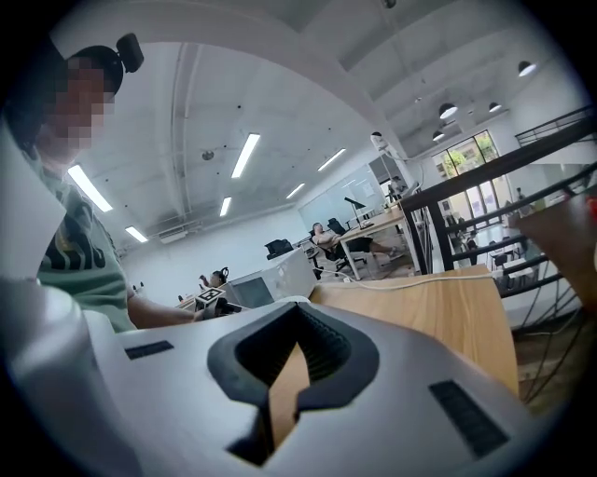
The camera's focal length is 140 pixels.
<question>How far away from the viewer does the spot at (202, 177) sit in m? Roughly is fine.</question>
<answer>3.3</answer>
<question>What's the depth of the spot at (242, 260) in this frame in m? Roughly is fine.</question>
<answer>5.2</answer>
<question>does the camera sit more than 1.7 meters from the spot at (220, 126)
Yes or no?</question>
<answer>Yes.</answer>
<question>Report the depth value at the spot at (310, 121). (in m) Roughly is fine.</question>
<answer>3.2</answer>
